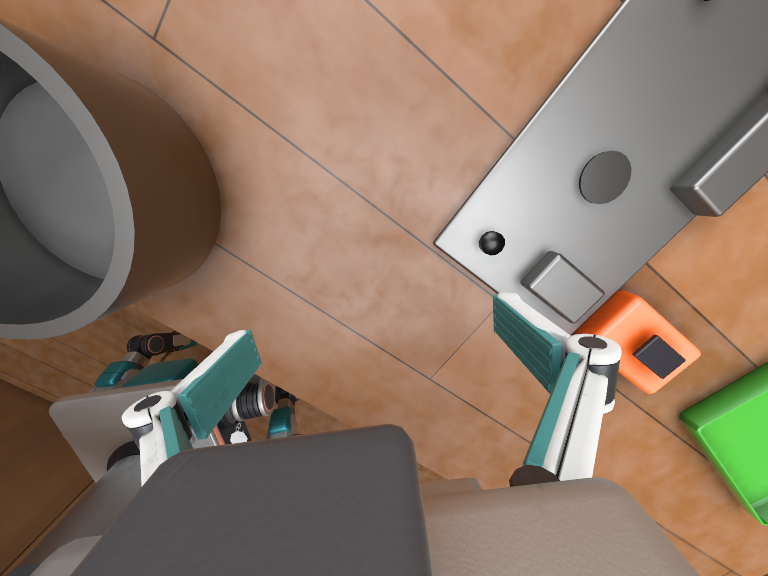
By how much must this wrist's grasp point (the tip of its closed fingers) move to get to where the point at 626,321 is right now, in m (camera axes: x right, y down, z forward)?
(0.286, 0.013, 0.155)

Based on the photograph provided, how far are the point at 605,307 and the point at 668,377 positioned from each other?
0.122 meters

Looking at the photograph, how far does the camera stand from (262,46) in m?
0.262

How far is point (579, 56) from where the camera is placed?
0.874 ft

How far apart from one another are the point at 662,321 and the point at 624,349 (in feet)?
0.166

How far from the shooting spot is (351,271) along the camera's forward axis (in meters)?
0.334

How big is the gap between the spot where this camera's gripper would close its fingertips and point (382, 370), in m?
0.226

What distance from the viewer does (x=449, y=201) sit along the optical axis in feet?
1.019

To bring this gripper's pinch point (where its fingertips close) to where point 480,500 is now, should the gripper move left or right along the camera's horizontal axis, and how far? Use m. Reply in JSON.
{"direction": "right", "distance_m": 0.022}

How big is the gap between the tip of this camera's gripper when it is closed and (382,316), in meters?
0.184

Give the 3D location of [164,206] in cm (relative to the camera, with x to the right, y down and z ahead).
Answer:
(-17.3, -6.4, 22.2)

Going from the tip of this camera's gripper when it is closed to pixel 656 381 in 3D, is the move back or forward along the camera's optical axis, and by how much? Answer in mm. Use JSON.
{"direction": "forward", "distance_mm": 183}

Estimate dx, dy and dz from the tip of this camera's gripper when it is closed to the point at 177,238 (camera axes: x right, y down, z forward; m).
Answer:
(-0.173, -0.068, 0.074)

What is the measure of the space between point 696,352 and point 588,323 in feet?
0.423

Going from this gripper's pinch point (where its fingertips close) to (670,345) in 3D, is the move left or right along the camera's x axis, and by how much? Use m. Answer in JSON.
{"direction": "right", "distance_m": 0.349}

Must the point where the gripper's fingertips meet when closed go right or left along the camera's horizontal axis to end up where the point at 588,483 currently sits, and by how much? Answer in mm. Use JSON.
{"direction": "right", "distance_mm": 39}

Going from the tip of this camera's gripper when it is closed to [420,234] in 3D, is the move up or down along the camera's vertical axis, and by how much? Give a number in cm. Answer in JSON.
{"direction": "up", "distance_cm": 8.6}

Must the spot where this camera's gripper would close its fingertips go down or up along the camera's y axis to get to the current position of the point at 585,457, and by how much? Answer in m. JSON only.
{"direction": "down", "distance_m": 0.018}

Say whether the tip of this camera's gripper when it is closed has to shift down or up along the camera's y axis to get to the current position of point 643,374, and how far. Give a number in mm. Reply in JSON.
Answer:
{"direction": "down", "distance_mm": 82}

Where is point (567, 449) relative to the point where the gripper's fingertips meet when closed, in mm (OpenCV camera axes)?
(54, 17, -97)
